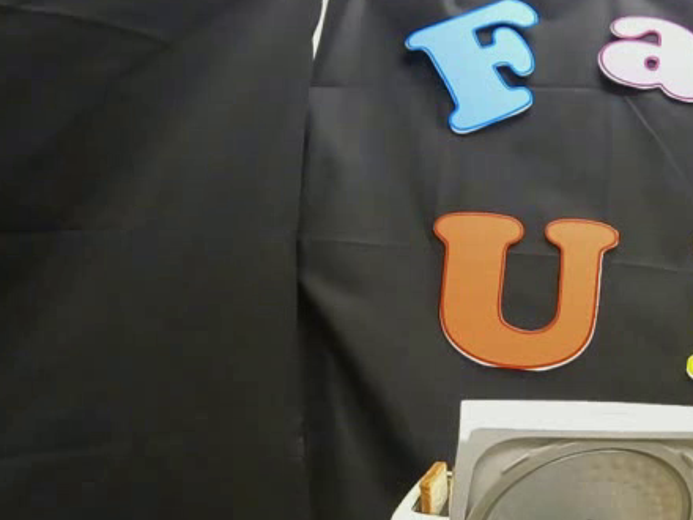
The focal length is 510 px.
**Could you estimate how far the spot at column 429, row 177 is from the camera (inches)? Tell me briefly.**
Somewhere near 35 in.

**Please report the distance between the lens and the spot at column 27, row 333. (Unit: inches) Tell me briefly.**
22 in, roughly.

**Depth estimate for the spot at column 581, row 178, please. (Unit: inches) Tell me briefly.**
About 31 in.

